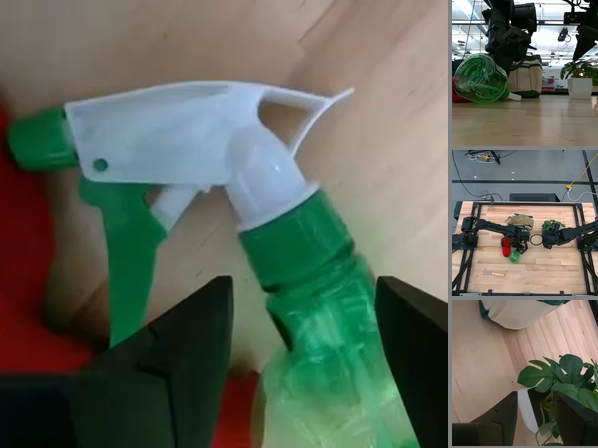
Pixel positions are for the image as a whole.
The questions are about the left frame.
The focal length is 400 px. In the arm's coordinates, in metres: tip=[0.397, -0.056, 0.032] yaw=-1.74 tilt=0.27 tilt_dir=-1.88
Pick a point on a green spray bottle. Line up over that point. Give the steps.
Green spray bottle: pixel (324, 330)
Going straight down, the gripper lands at: (308, 298)
Offset right in the picture ≈ 0.002 m
Offset up in the picture ≈ -0.007 m
Picture right, in the arm's axes = (cos(yaw), sin(yaw)) = (cos(-1.74), sin(-1.74)) = (-0.168, -0.986)
Picture up, in the arm's axes = (-sin(yaw), cos(yaw)) = (0.986, -0.168)
Move = offset right * picture right + offset up * picture up = 0.002 * (-0.168, -0.986) + (-0.007) * (0.986, -0.168) = (-0.007, -0.001) m
New position = tip + move = (0.397, -0.056) + (-0.007, -0.001) = (0.390, -0.057) m
Distance to move = sqrt((-0.007)^2 + (-0.001)^2) = 0.007 m
Lined up before the move (within 0.02 m)? 0.007 < 0.02, so yes
